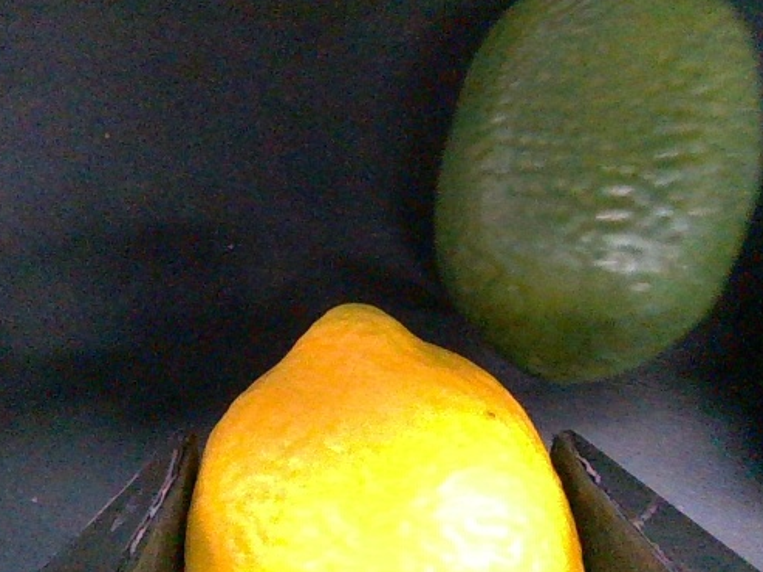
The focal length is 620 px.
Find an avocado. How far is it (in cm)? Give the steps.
Location: (601, 163)
Endpoints: (453, 123), (753, 211)
Size in pixels = sqrt((753 - 453)^2 + (211 - 123)^2) = 313 px
Actual size ≈ 5.6 cm
Depth = focal length * actual size / size in pixels = 620 * 5.6 / 313 = 11.1 cm
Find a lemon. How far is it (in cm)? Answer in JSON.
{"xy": [384, 510], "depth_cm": 7.6}
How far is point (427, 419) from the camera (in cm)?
8.2
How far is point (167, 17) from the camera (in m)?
0.159
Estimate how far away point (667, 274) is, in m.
0.102
